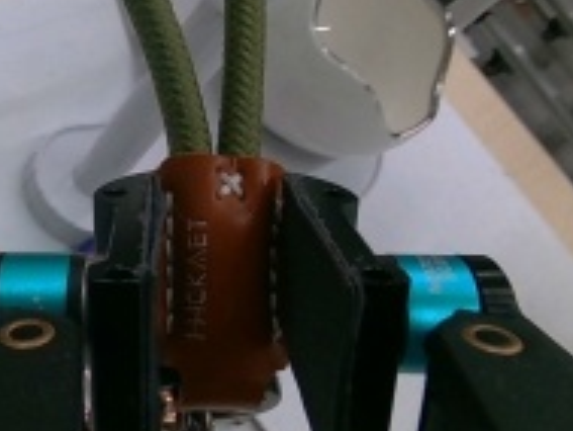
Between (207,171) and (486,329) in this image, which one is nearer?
(486,329)

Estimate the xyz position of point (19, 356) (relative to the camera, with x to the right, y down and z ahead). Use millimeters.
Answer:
(-26, 14, 62)

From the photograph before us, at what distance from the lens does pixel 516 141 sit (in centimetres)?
59.9

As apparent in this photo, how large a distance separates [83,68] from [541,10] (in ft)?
7.459

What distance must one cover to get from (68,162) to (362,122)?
140 mm

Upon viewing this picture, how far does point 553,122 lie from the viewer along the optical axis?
6.876 feet

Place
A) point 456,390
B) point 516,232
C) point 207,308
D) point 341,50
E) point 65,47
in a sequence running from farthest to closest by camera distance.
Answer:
point 516,232 > point 341,50 > point 65,47 > point 207,308 > point 456,390

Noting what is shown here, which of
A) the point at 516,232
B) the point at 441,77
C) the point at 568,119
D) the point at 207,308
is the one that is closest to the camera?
the point at 207,308

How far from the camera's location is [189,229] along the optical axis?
9.7cm

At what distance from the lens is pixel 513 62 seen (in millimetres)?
2029

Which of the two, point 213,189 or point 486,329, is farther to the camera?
point 213,189

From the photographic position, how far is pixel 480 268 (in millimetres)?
88

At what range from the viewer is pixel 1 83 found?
0.964 feet

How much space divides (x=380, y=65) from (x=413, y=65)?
0.019 m

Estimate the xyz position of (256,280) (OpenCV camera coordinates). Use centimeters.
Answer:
(-0.5, 1.0, 10.0)

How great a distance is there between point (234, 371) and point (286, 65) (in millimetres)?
233

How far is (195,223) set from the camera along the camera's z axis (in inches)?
3.80

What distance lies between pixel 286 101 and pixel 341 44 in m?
0.105

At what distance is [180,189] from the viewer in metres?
0.097

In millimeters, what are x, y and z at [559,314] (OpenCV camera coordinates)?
(180, 67, 493)

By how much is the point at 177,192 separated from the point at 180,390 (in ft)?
0.095

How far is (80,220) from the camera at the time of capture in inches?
10.75

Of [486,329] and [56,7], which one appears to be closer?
[486,329]
